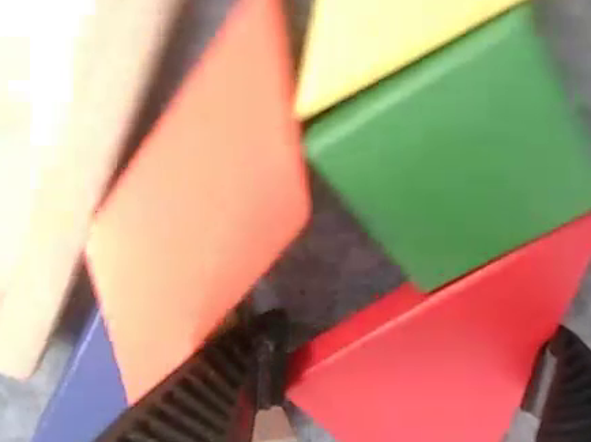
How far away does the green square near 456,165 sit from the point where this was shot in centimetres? 8.7 centimetres
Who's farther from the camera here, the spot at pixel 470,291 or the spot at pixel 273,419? The spot at pixel 273,419
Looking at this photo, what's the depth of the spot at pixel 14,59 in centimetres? 9.6 centimetres
